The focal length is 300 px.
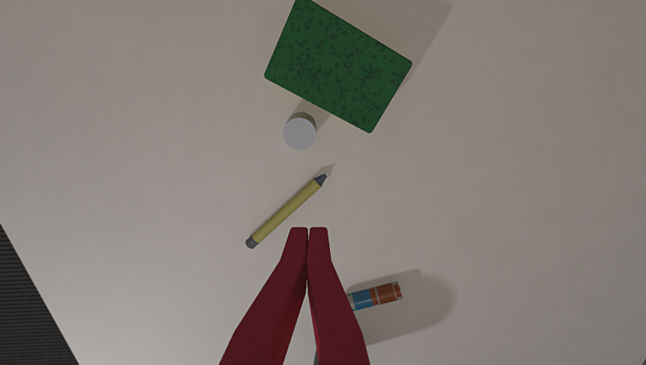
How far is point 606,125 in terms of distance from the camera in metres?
0.289

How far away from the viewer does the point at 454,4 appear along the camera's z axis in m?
0.247

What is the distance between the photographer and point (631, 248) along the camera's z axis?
1.149ft

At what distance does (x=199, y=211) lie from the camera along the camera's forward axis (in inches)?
12.83

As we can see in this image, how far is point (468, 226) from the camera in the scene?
13.25 inches

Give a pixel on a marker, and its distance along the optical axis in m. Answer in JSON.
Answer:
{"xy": [286, 211], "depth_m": 0.313}

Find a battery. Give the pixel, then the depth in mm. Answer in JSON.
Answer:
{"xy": [375, 296], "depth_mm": 354}

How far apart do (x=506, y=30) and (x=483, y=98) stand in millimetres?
58

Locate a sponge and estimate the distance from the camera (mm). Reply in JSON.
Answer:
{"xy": [335, 65], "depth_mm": 237}

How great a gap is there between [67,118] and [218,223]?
0.564ft

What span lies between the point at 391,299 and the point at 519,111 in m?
0.244

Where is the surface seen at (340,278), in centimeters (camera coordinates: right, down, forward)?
(2.2, 11.9, 36.6)

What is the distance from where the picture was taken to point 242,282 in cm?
36.7

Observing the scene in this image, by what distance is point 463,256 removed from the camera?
35.4cm

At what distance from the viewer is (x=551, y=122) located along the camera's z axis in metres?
0.288

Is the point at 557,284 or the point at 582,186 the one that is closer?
the point at 582,186

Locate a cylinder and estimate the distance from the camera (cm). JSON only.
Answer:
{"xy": [300, 130], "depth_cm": 26.3}

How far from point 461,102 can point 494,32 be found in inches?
2.45

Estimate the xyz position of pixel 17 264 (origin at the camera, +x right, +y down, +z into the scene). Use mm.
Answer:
(-1220, 330, 1202)

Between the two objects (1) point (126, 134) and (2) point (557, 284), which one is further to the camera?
(2) point (557, 284)

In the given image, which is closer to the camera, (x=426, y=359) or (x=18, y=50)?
(x=18, y=50)
